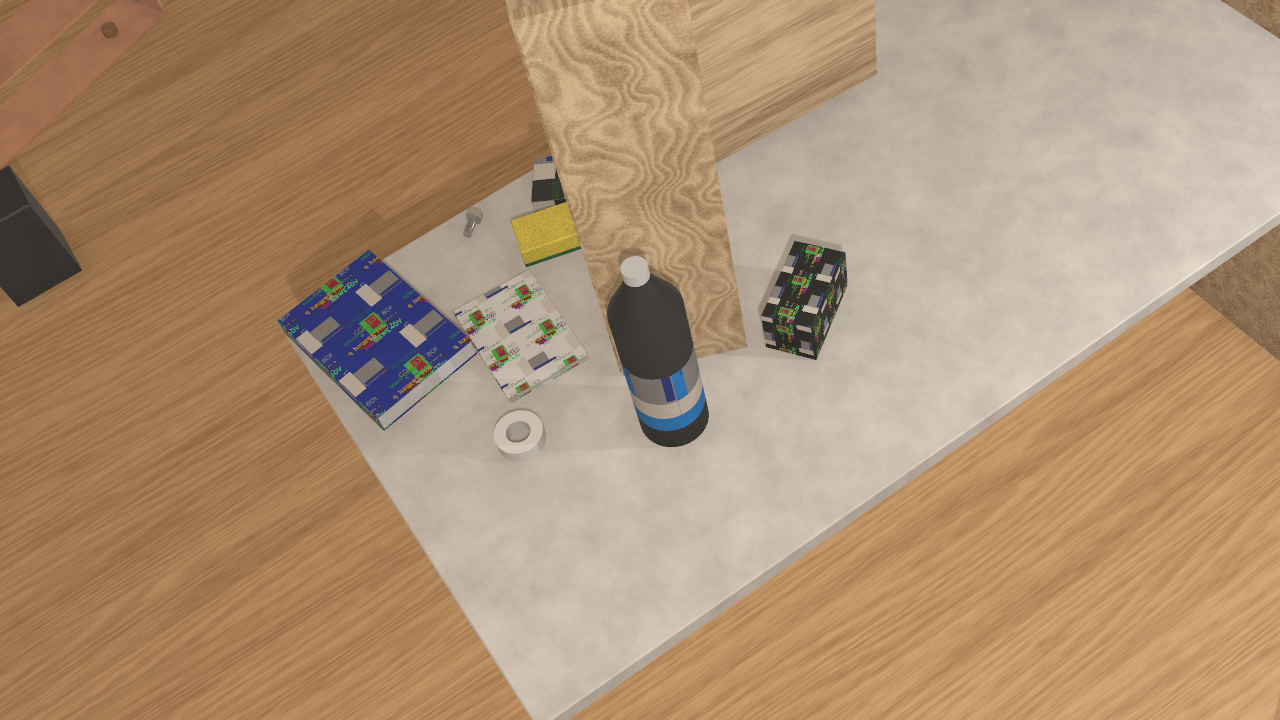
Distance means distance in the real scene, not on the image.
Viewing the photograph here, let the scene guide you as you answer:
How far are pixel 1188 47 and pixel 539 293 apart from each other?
976 mm

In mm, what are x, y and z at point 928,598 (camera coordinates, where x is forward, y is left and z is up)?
(2211, -460, -380)

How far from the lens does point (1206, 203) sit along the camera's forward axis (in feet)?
5.90

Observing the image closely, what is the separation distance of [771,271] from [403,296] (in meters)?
0.50

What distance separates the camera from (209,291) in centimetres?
282.3

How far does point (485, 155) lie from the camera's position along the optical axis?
2.91 metres

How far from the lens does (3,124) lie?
3205 mm

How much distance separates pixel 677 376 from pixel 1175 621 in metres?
1.01

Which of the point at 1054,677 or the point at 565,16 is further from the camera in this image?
the point at 1054,677

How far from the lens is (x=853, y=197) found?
1.90m

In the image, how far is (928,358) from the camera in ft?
5.69

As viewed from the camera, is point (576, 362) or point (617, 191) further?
point (576, 362)

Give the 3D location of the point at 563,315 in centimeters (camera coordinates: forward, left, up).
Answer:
(186.4, 10.3, 6.0)

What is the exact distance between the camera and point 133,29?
332.1 centimetres

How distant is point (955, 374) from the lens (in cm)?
171.6

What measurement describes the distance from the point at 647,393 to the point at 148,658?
4.035 ft

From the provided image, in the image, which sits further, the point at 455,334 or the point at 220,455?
the point at 220,455
